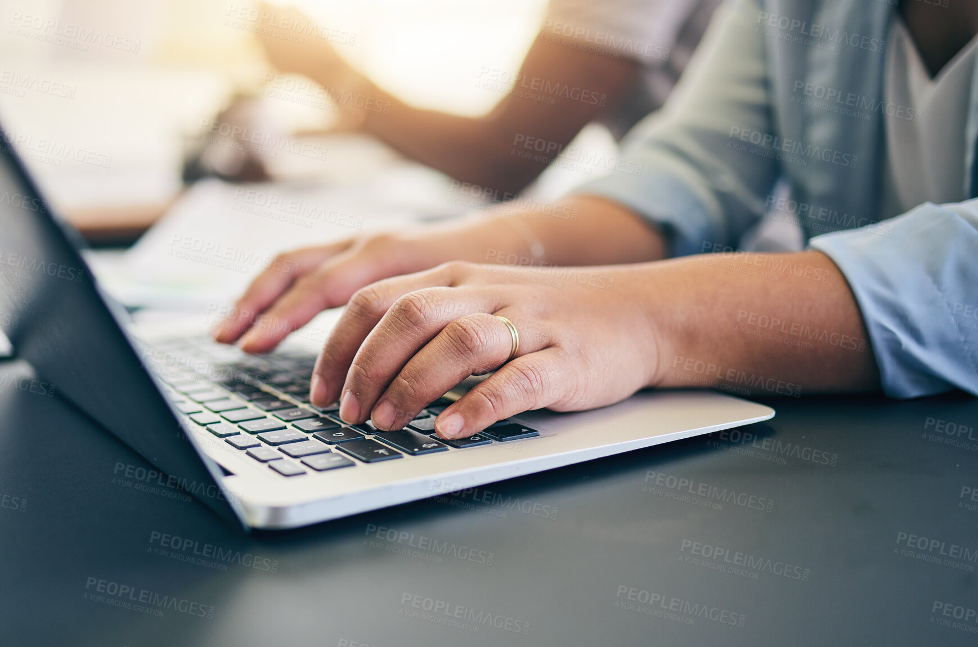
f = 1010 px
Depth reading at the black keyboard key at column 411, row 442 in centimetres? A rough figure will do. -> 40
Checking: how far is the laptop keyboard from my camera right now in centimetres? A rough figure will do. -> 45
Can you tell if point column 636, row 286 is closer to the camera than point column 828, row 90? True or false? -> True
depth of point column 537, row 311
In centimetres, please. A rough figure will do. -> 46
